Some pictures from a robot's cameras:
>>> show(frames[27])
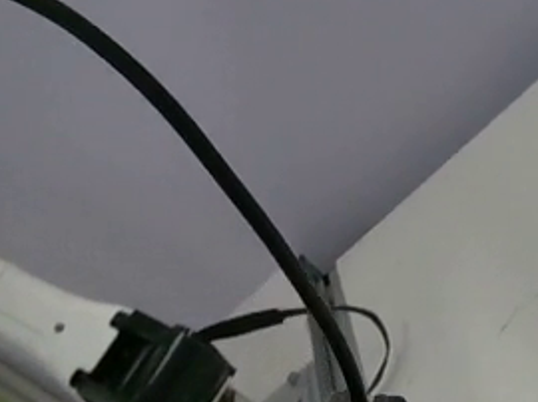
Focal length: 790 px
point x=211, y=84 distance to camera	75 cm.
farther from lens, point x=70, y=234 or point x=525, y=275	Point x=70, y=234.
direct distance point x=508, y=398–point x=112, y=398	25 cm.
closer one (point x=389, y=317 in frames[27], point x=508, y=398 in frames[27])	Point x=508, y=398 in frames[27].
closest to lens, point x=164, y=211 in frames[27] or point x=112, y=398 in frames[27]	Point x=112, y=398 in frames[27].
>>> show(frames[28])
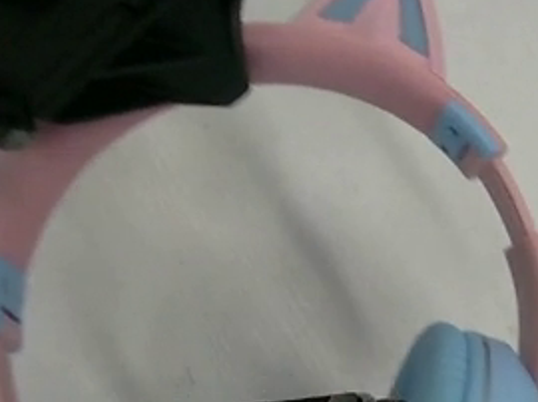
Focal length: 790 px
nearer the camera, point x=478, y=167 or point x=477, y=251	Point x=478, y=167.
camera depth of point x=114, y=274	37 cm.
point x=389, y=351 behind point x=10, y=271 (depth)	14 cm.
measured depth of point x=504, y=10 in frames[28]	45 cm.
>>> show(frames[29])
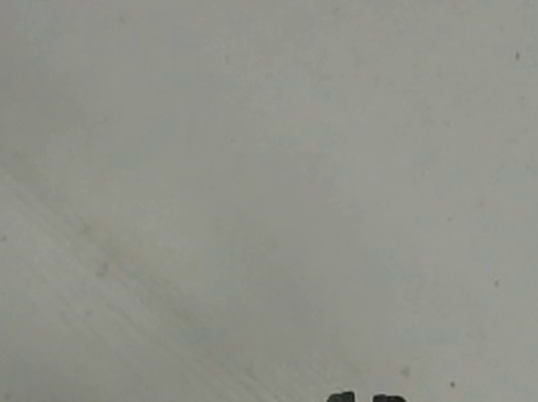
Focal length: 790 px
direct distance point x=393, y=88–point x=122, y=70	13 cm.
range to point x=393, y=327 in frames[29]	36 cm.
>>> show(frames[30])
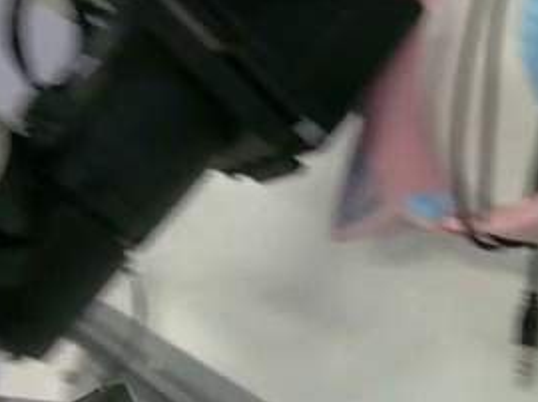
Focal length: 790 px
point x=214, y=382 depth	44 cm.
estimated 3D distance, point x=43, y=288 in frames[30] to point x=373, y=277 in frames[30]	14 cm.
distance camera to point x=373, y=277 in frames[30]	34 cm.
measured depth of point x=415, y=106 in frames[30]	32 cm.
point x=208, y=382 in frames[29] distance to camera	34 cm.
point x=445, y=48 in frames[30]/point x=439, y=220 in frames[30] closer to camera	Point x=439, y=220 in frames[30].
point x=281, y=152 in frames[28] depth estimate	40 cm.
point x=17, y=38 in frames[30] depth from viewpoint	29 cm.
